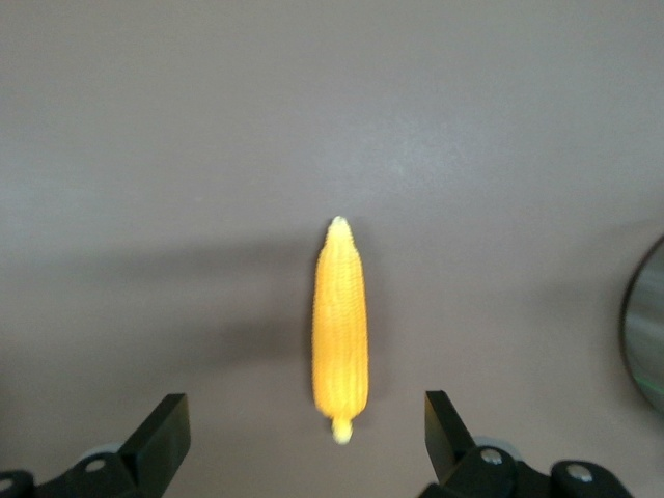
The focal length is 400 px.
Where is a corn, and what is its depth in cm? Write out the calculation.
Location: (339, 344)
Edges: (340, 217), (340, 443)
Apparent size = 443 - 217 = 226 px
True size: about 20.7 cm
Distance from the camera = focal length * true size / apparent size = 400 * 20.7 / 226 = 36.6 cm
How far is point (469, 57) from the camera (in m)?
0.350
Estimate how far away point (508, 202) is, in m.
0.366
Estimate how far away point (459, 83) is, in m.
0.352
